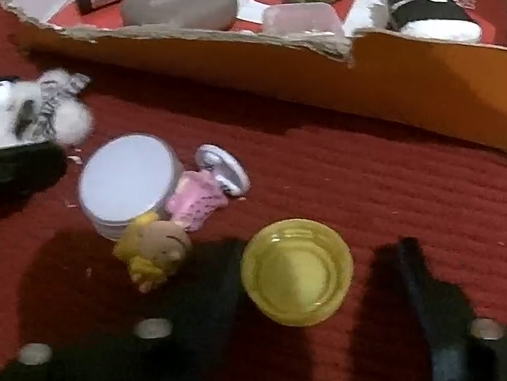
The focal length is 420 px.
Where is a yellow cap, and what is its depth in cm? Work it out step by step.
Pixel: (297, 280)
Edge pixels: (296, 218), (296, 327)
Span in the image = 327 − 218 = 109 px
True span ≈ 3.0 cm
Depth = focal length × true span ÷ span in the image = 420 × 3.0 ÷ 109 = 11.6 cm
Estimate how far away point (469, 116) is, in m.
0.133
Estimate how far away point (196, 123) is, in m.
0.159
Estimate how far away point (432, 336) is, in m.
0.077
